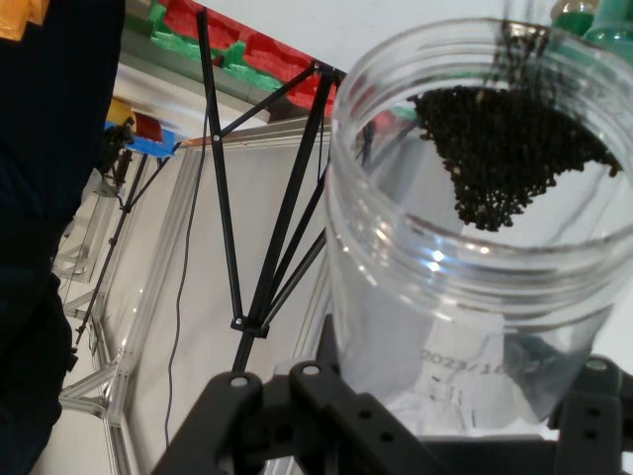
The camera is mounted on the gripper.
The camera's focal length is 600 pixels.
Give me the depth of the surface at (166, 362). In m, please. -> 2.01 metres
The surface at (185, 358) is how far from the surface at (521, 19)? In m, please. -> 1.58 metres
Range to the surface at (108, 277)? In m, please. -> 3.08 metres
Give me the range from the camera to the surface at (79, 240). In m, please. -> 3.23 metres
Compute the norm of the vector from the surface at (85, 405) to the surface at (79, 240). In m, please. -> 1.14 metres
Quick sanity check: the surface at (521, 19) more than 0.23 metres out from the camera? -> yes
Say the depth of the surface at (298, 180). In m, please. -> 0.93 metres
